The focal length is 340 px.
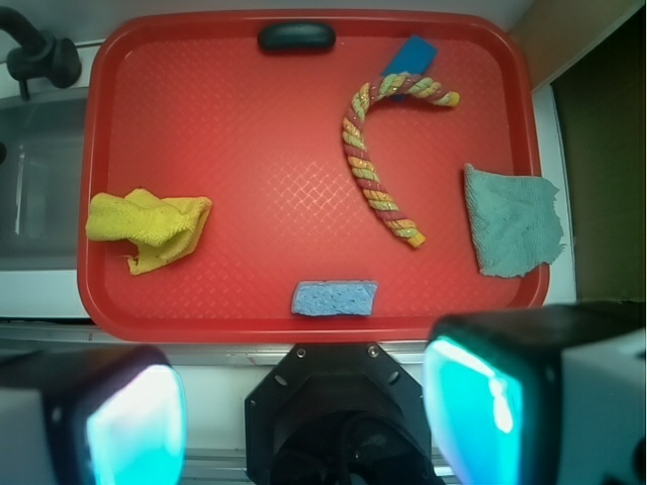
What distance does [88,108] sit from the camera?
0.308 m

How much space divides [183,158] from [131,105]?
0.079 meters

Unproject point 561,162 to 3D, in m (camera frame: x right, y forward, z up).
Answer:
(0.269, 0.334, 0.090)

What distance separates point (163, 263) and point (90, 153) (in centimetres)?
12.7

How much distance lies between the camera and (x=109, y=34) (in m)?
0.330

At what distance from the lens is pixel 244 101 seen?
32.6 centimetres

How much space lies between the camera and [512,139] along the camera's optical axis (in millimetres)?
328

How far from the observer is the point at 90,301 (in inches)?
11.32

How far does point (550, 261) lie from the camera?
1.010ft

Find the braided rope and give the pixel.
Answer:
[358,162]

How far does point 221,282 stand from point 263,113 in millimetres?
169

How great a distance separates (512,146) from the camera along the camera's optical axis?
0.328 metres

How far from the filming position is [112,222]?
27.7 centimetres

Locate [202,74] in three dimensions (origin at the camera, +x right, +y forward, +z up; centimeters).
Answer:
(-10.5, 32.8, 17.5)

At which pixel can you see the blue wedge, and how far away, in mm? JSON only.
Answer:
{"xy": [410, 58], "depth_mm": 323}

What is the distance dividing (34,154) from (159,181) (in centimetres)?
14.2
